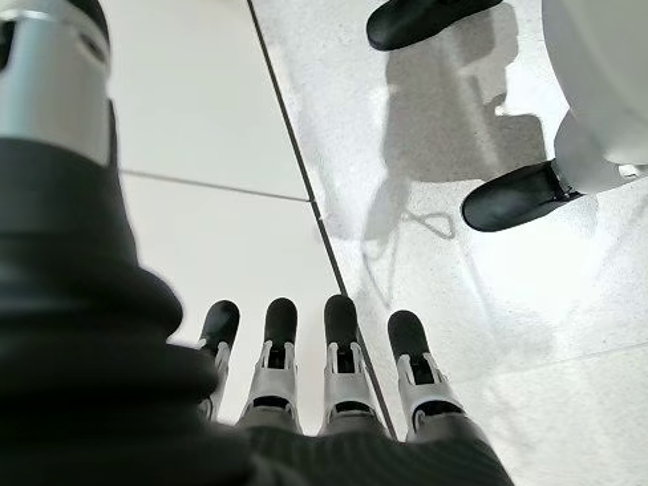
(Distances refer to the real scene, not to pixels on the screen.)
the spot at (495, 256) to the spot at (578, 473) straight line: 9.8 inches
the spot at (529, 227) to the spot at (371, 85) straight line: 10.8 inches
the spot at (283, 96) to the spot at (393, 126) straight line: 6.8 inches
